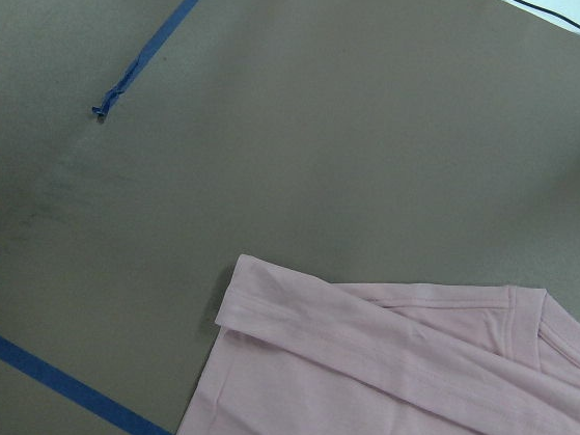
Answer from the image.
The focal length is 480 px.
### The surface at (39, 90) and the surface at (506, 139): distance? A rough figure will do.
33cm.

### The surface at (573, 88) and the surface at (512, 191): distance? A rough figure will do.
11cm.

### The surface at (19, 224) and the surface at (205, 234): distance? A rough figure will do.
11cm.

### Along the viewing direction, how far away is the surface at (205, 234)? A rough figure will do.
30cm.

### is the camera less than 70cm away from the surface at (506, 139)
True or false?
True.

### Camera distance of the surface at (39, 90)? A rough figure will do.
33cm.

